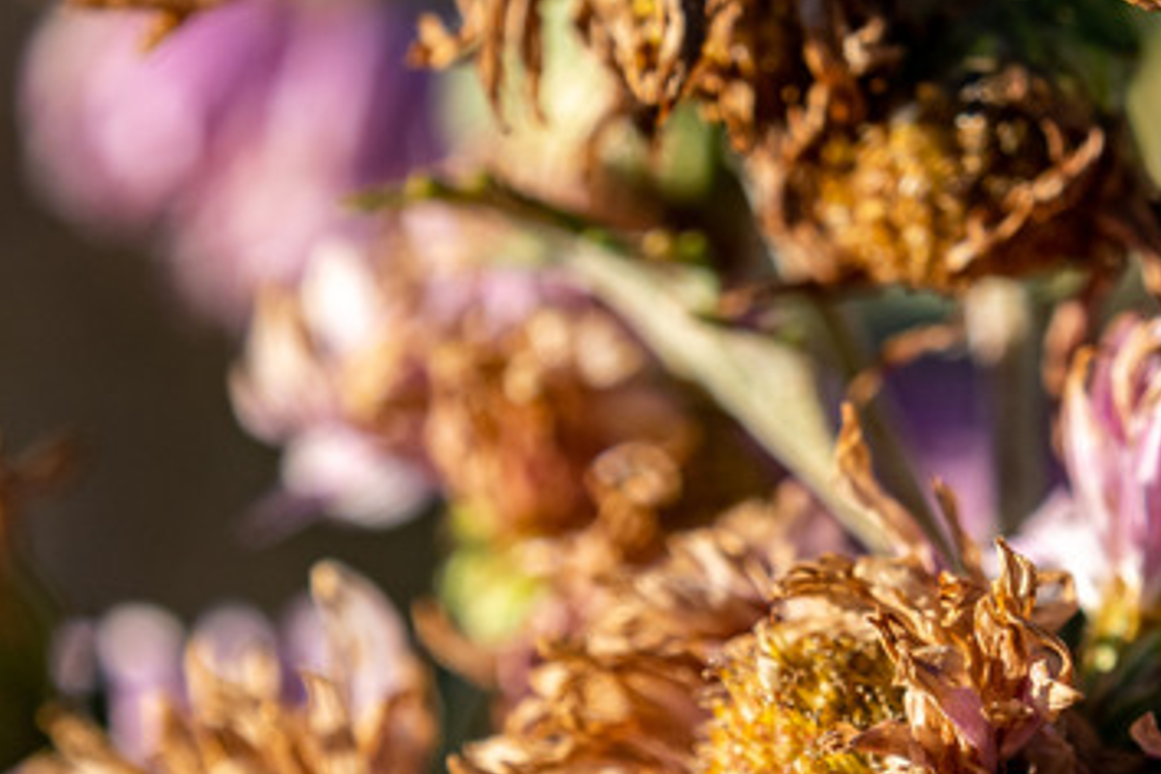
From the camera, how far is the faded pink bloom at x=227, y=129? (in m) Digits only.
0.272
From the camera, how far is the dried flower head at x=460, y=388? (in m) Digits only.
0.195
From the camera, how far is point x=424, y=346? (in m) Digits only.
0.200
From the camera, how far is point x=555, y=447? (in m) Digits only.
0.194
